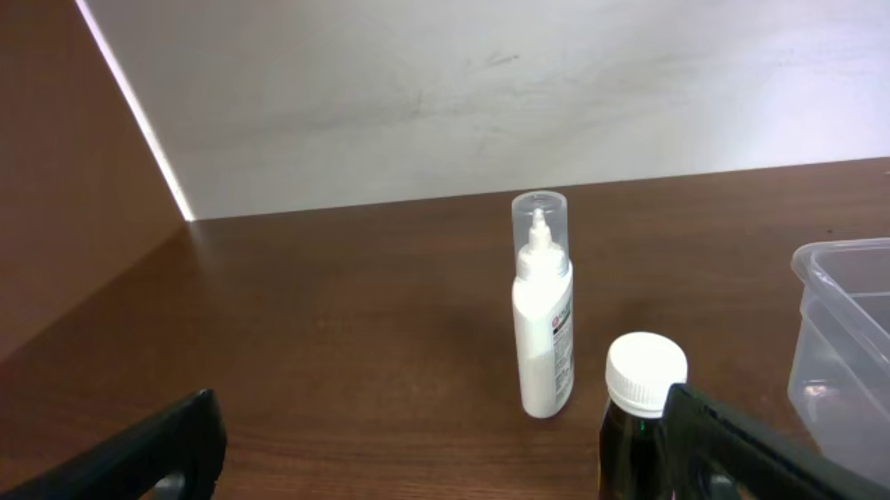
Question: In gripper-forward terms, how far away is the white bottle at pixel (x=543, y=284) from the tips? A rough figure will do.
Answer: About 14 cm, forward only.

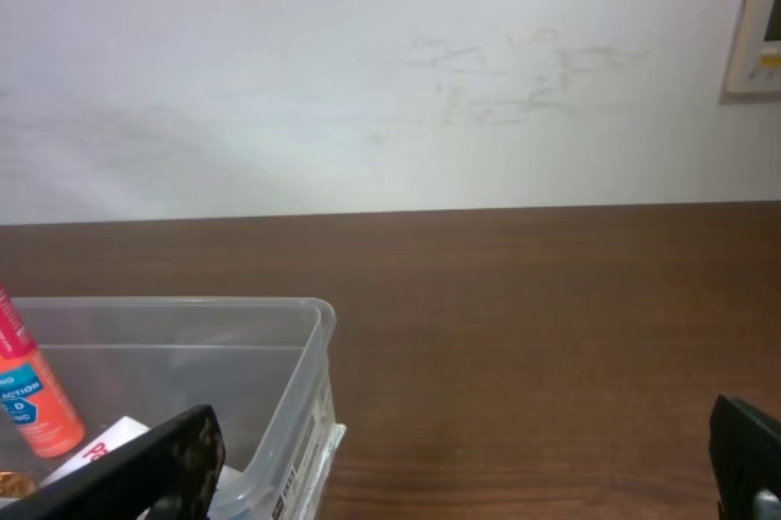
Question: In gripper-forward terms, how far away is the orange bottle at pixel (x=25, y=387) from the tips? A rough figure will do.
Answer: About 15 cm, forward only.

